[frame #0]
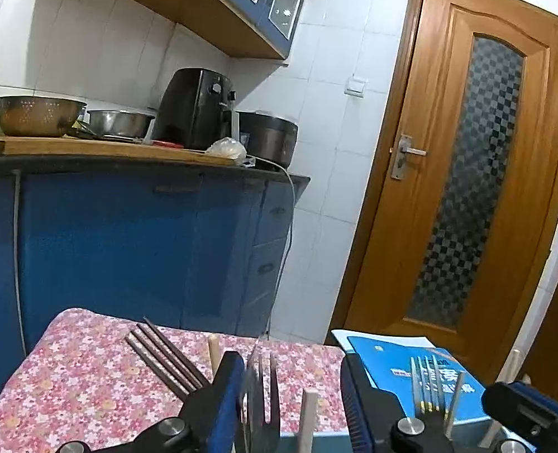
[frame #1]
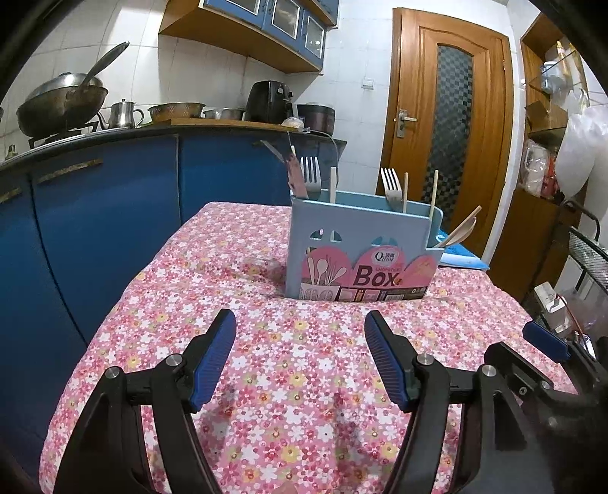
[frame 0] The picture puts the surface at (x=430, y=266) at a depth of 1323 millimeters.
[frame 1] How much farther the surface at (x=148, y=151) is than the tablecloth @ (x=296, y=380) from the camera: 250 millimeters.
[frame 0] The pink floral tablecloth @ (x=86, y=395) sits 258 millimeters from the camera.
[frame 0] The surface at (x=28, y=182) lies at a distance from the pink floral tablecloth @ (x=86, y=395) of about 302 millimeters.
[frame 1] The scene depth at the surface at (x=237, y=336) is 195 millimeters.
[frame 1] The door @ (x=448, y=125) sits 1078 millimeters from the camera.
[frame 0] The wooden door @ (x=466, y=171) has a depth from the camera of 1244 millimeters.
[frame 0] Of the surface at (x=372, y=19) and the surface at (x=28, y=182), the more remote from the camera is the surface at (x=372, y=19).
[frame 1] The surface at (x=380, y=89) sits 1220 millimeters from the camera.
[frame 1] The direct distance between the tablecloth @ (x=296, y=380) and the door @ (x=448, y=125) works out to 1565 millimeters.
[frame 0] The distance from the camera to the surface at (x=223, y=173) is 890 millimeters.
